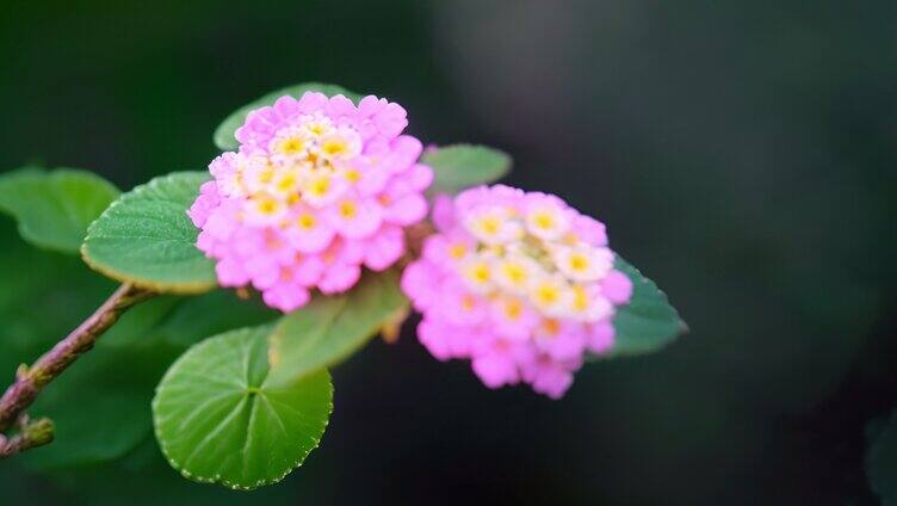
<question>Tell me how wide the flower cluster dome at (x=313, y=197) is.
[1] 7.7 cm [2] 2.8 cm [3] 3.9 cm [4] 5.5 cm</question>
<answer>2</answer>
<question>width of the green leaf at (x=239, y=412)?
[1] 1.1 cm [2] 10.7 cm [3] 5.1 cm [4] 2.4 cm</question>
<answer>4</answer>
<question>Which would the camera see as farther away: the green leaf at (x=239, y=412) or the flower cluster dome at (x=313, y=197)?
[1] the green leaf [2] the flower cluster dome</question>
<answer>1</answer>
